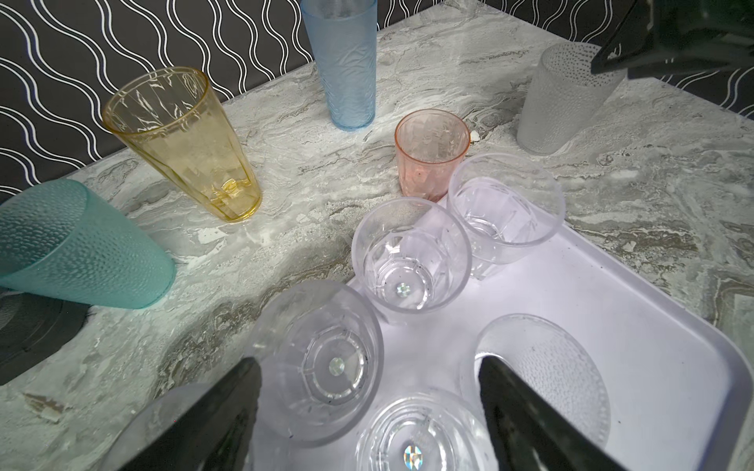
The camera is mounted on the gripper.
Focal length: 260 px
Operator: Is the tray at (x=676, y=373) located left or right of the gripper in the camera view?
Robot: right
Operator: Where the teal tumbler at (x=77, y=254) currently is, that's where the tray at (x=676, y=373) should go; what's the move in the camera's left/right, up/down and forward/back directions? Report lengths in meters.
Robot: 0.459 m left, 0.093 m up and 0.022 m back
